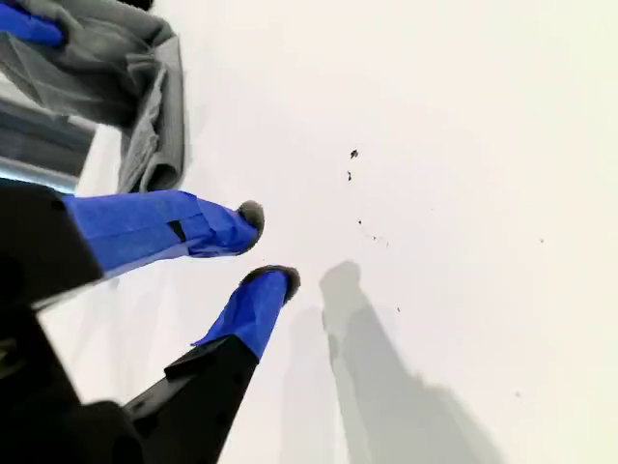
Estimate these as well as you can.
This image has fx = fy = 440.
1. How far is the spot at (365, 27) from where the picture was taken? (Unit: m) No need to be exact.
0.19m
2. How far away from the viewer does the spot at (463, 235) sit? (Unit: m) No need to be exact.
0.13m
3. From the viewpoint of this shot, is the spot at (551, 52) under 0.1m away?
No
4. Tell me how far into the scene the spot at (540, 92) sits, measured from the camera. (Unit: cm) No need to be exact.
12cm
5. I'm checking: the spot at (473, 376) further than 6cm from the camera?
Yes
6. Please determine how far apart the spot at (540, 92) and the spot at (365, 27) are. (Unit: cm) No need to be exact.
9cm
